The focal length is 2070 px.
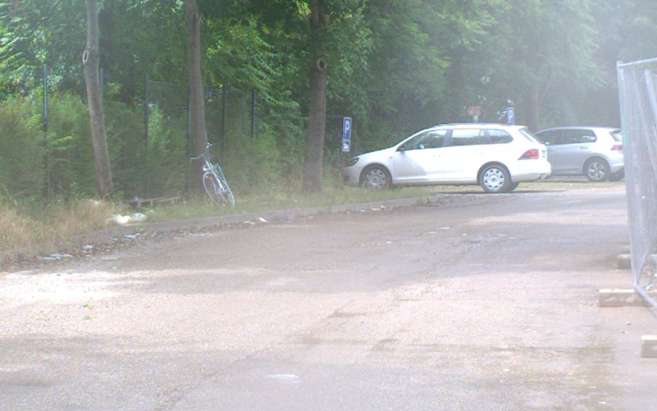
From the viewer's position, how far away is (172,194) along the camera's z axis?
3285 cm

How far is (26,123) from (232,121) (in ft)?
41.5

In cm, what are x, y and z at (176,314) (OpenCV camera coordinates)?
(-121, 86, 1652)

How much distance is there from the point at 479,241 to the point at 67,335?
33.2 feet

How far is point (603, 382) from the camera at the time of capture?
1263 centimetres

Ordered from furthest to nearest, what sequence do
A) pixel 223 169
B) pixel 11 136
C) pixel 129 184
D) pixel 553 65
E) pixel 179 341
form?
pixel 553 65 → pixel 223 169 → pixel 129 184 → pixel 11 136 → pixel 179 341

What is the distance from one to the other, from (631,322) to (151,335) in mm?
3705

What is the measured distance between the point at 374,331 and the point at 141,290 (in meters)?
3.73

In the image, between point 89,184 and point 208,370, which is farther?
point 89,184

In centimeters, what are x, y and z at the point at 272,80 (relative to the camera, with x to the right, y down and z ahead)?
(-114, -253, 4187)

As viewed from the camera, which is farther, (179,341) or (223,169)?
(223,169)

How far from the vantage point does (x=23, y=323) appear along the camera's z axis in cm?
1585

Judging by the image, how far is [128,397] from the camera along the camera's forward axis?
11.8 m

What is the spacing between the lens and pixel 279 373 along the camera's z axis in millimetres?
12764

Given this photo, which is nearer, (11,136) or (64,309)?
(64,309)

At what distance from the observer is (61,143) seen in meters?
26.5

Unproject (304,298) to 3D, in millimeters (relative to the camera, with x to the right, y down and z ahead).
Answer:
(-215, 808, 18190)

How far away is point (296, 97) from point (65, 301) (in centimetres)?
2549

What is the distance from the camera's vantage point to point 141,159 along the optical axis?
30910 millimetres

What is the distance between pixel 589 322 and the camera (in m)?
15.9

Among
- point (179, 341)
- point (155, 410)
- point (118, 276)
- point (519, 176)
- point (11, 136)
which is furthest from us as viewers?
point (519, 176)

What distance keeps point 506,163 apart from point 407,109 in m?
7.96

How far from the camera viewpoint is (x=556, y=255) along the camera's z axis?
22.3 m
